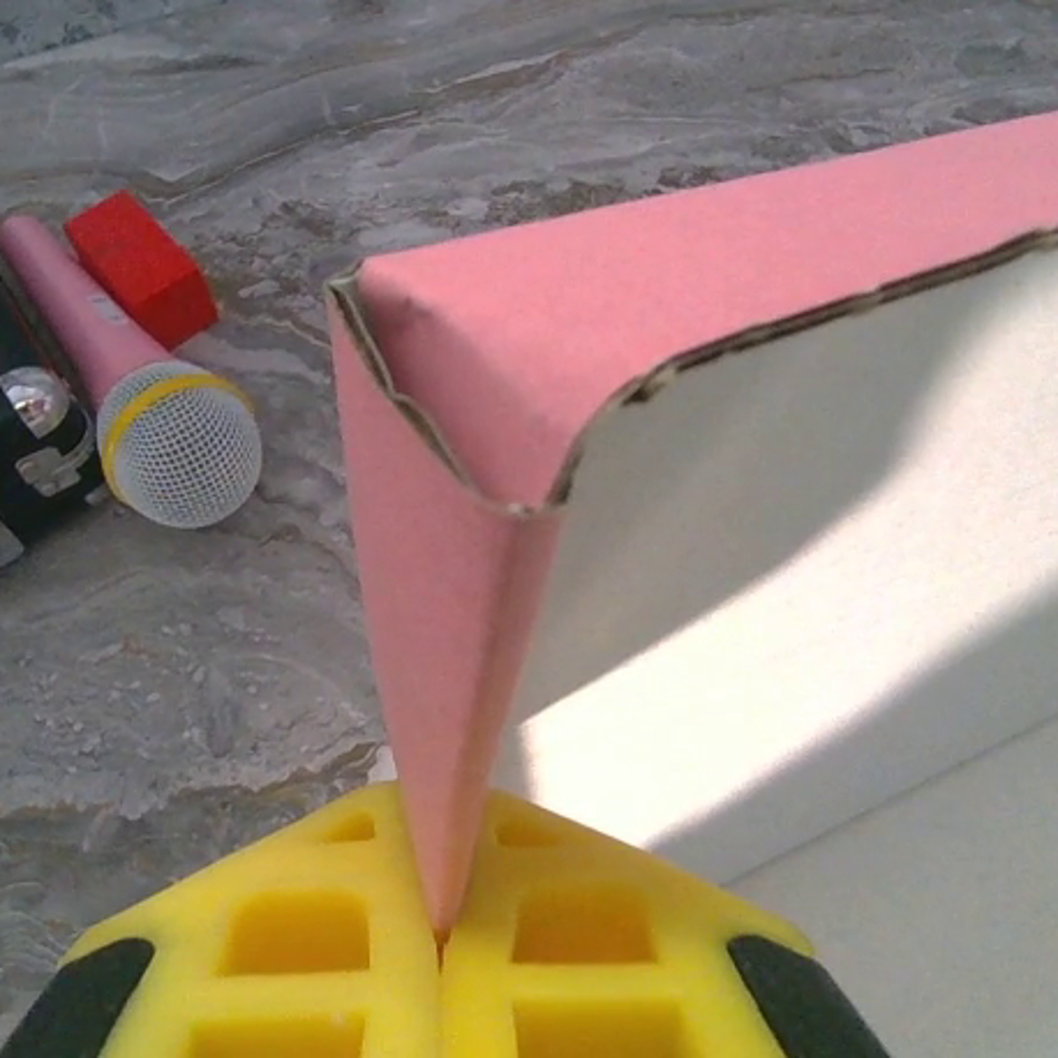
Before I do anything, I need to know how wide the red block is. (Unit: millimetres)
32
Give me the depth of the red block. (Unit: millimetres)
338
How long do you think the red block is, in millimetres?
68
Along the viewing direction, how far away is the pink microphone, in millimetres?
285
